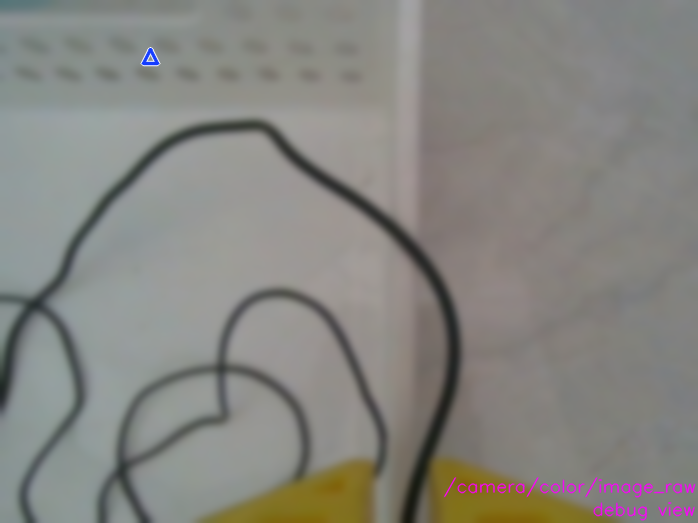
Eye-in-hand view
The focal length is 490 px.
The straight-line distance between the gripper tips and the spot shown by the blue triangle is 0.16 meters.
